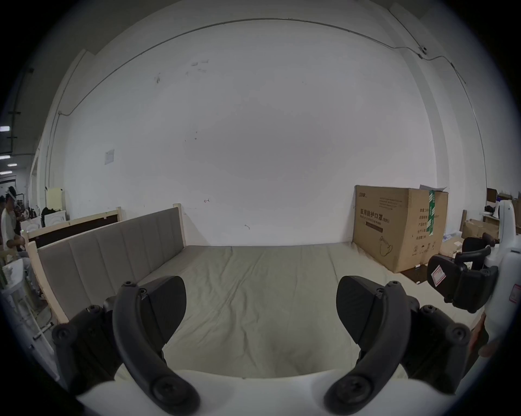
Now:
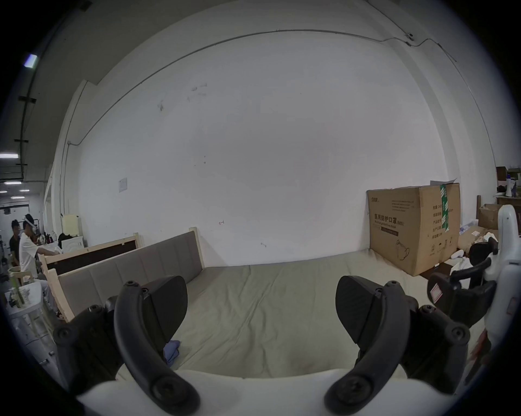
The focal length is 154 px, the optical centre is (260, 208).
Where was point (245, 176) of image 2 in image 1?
[236, 156]
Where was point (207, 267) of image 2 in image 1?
[189, 245]
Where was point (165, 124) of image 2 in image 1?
[159, 97]
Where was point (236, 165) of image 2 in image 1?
[227, 144]
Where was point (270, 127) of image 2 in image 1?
[267, 110]
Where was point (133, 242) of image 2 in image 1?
[116, 216]
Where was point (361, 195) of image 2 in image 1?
[349, 189]
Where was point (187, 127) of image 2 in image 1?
[182, 101]
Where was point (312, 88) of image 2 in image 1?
[315, 78]
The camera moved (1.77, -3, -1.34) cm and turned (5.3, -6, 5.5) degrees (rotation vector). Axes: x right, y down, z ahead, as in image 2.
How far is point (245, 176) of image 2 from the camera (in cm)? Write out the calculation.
Match in image 1: (236, 156)
Lens distortion: small
With the camera's turn undone = (236, 156) rotated by (-5.3, 6, -5.5) degrees = (249, 174)
Parallax in x = 249 - 245 = 4 px, too small to triangulate
Depth by eye ≈ 123.0 cm
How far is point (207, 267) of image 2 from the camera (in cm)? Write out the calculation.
Match in image 1: (189, 245)
Lens distortion: too large to triangulate
Depth by eye ≈ 130.4 cm
